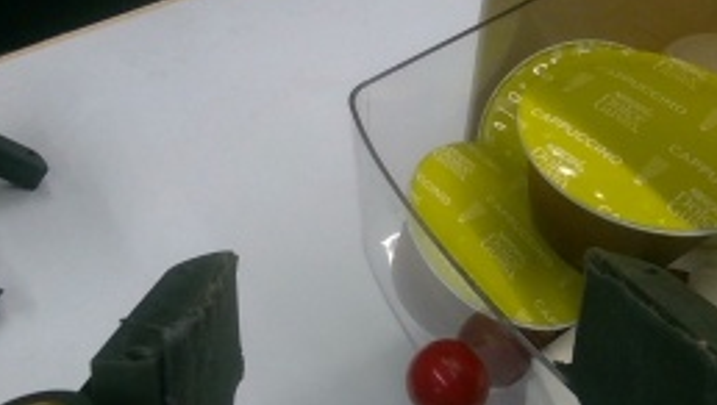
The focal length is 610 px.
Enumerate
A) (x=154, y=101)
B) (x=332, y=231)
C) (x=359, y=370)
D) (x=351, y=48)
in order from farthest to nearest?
(x=351, y=48) → (x=154, y=101) → (x=332, y=231) → (x=359, y=370)

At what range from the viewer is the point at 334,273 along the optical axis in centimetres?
29.6

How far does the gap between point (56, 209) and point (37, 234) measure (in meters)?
0.018

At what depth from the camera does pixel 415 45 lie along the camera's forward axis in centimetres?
41.3

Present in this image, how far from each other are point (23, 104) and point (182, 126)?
0.337 feet

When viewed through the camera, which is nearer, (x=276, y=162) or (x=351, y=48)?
(x=276, y=162)

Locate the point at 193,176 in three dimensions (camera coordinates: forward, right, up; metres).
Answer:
(0.336, -0.092, 0.014)

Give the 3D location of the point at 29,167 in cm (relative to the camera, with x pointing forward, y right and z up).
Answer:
(31.8, -17.4, 1.8)

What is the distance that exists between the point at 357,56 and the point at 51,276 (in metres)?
0.228

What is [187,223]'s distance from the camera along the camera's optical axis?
315 millimetres

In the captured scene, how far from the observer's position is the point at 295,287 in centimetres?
29.1

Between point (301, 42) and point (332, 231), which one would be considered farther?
point (301, 42)

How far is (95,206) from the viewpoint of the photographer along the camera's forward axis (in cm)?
32.2

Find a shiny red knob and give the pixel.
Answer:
(446, 381)

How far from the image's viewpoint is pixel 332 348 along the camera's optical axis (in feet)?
0.888

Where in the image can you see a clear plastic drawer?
[418,170]

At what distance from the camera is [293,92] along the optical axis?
381 mm

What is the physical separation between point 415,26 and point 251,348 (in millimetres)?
260

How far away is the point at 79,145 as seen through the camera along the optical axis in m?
0.351
